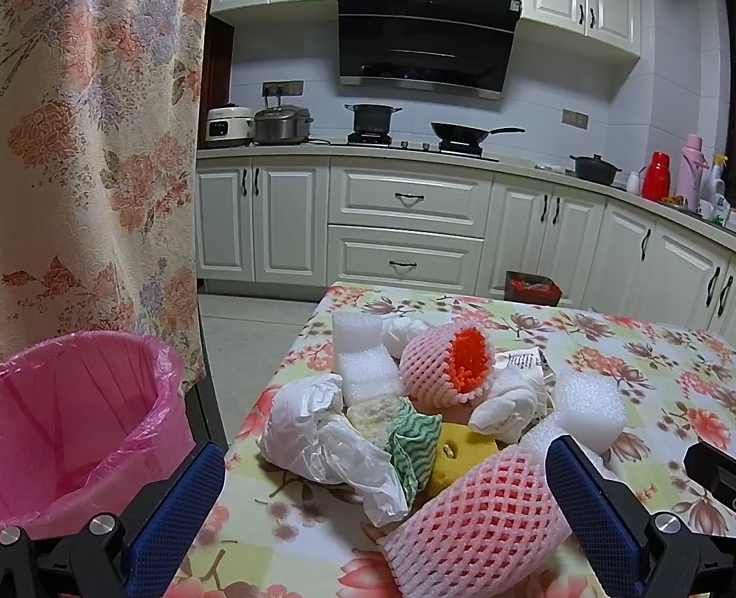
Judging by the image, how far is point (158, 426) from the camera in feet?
0.653

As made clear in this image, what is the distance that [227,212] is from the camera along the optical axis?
6.002 feet

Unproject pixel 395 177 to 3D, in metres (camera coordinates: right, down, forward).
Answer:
(0.120, -0.553, 1.689)

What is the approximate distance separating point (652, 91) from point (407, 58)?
1308 mm

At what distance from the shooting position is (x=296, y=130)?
181.8cm

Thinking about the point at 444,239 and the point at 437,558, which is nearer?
the point at 437,558

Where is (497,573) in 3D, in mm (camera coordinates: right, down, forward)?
(69, 147, 160)

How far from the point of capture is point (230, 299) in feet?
6.574

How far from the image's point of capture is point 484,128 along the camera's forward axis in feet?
6.619

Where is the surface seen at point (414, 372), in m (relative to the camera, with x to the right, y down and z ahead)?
(0.042, 0.066, 0.341)

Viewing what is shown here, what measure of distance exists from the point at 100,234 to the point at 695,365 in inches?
33.92

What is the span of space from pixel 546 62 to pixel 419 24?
0.813 m

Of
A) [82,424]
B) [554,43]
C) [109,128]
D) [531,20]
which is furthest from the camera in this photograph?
[554,43]

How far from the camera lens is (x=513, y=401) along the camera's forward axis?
288 millimetres

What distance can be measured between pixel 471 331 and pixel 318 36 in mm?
2289

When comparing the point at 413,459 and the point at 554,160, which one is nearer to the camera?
the point at 413,459

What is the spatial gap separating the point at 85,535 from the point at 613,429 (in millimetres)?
353

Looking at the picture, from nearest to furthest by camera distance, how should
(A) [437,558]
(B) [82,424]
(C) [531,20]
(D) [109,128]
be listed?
1. (A) [437,558]
2. (B) [82,424]
3. (D) [109,128]
4. (C) [531,20]

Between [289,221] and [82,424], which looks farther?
[289,221]

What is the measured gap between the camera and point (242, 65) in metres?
2.014

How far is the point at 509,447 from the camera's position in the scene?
0.723ft

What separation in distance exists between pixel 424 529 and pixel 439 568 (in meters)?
0.026

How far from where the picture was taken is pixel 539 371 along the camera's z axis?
0.327 metres
